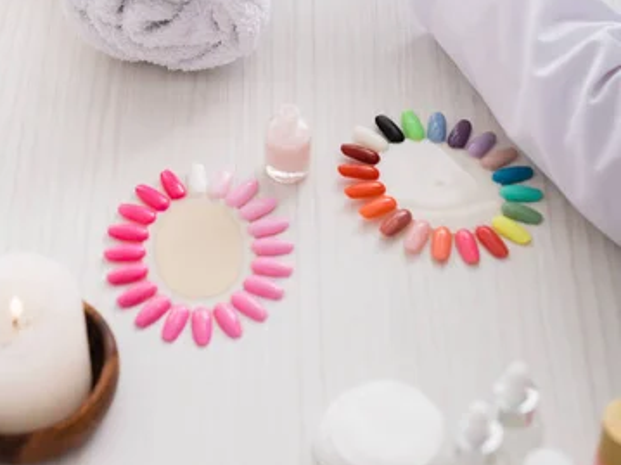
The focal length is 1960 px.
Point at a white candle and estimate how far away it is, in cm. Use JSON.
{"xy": [18, 344], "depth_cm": 102.0}
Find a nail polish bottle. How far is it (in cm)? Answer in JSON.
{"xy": [518, 412], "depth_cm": 105.4}
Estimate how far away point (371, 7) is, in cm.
130.1
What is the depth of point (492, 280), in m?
1.131
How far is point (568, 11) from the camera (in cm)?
121.0
